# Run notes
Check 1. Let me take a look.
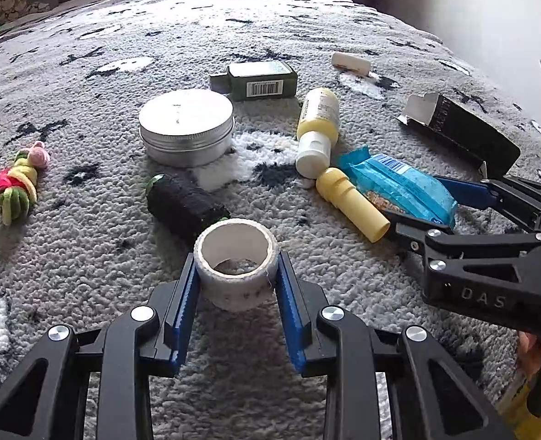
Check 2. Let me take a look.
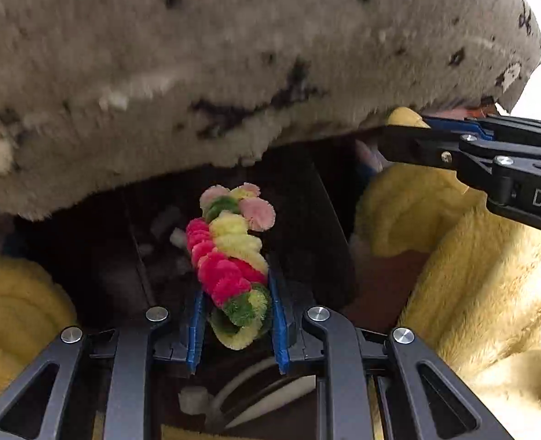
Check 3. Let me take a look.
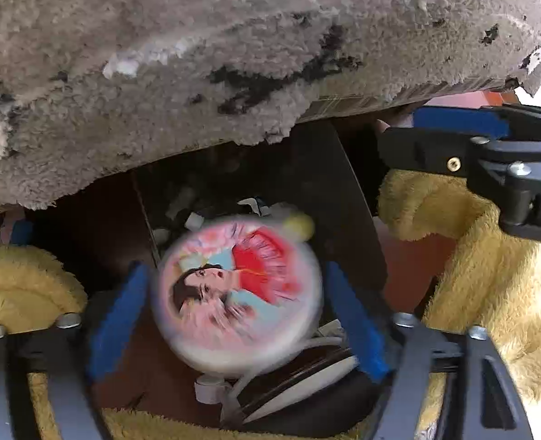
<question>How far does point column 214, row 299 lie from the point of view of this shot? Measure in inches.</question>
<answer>approximately 3.3 inches</answer>
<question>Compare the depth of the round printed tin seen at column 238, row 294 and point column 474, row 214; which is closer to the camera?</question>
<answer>the round printed tin seen at column 238, row 294</answer>
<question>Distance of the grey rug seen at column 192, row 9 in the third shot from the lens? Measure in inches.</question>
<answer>approximately 3.0 inches</answer>
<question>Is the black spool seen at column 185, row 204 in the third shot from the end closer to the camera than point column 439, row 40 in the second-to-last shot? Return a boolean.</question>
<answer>true</answer>
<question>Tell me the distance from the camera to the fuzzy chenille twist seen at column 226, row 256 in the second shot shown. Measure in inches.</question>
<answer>approximately 4.1 inches</answer>
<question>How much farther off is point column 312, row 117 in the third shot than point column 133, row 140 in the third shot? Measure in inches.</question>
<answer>approximately 3.3 inches</answer>
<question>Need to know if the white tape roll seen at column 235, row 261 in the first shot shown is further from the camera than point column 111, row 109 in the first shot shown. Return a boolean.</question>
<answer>false</answer>
